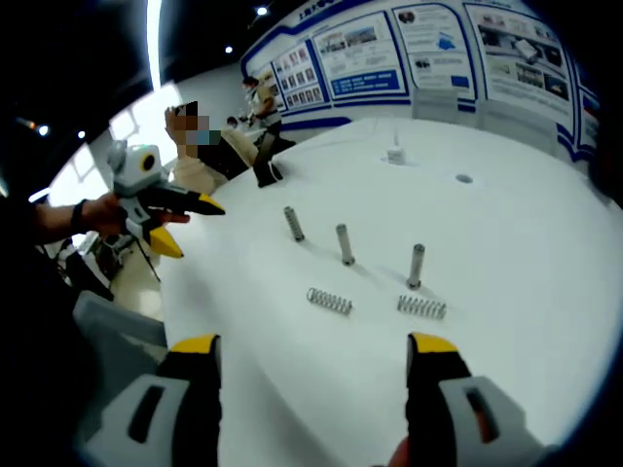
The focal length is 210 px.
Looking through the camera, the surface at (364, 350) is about 16.9 cm away.
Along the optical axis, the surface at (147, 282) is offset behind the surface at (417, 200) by 138.5 cm.
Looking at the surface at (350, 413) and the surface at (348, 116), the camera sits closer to the surface at (350, 413).
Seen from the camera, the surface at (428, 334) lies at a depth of 16.0 cm.
